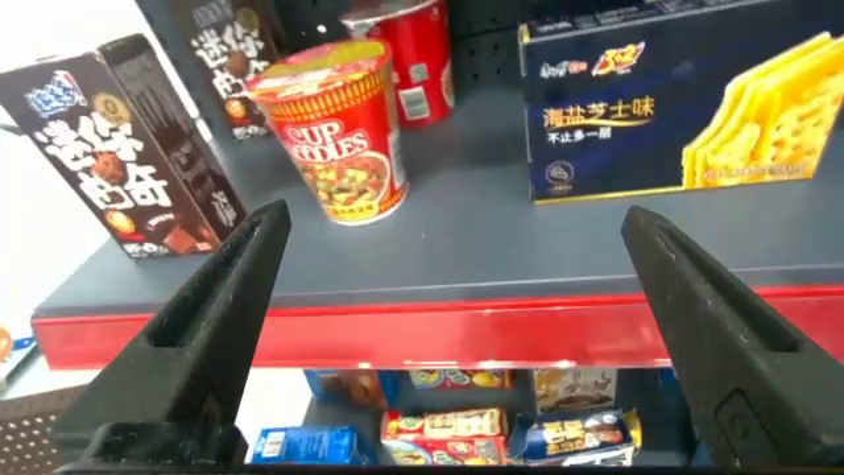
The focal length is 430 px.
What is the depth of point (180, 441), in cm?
6.7
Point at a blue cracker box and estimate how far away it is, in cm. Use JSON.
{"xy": [686, 112], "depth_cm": 23.7}
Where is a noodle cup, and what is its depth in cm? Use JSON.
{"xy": [335, 126], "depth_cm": 25.8}
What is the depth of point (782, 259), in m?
0.22
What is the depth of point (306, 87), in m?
0.25
